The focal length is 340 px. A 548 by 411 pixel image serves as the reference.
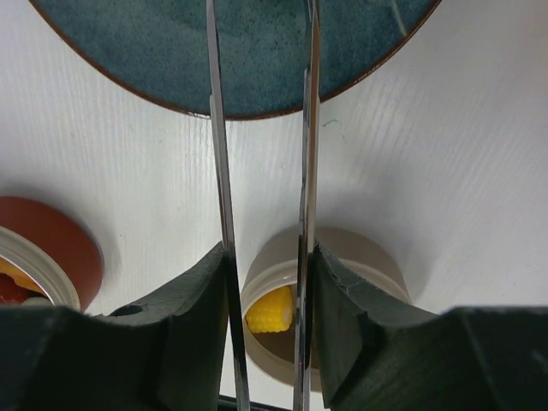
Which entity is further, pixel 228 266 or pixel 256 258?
pixel 256 258

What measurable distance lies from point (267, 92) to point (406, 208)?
11.6 centimetres

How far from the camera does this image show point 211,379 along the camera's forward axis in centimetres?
8.8

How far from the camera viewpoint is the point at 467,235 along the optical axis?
21.8 centimetres

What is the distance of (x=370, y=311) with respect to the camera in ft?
0.23

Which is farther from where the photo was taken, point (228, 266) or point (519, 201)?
point (519, 201)

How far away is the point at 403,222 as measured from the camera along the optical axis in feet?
0.72

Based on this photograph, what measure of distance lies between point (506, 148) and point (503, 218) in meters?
0.05

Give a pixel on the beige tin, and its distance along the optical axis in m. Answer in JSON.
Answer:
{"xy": [368, 265], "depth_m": 0.198}

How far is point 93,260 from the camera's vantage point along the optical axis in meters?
0.26

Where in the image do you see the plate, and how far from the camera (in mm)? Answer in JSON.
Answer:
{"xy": [256, 50], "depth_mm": 166}

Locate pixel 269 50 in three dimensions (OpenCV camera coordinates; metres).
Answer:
(-0.002, -0.077, 0.164)

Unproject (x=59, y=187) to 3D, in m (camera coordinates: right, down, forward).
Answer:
(-0.156, -0.014, 0.242)

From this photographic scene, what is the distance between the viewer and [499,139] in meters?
0.18

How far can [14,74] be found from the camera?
202 millimetres

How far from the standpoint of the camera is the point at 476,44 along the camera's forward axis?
164 mm

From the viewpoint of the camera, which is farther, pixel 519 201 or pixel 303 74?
pixel 519 201

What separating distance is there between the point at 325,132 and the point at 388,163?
0.04m

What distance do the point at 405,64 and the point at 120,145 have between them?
7.01 inches
